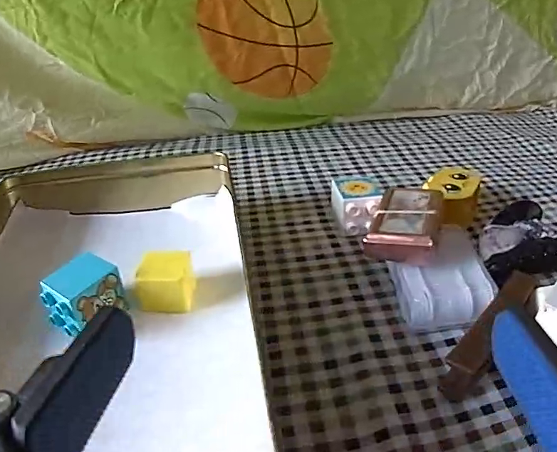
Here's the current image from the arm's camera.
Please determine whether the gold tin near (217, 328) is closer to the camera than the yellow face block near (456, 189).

Yes

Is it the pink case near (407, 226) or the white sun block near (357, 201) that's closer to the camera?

The pink case

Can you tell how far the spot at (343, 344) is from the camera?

228 millimeters

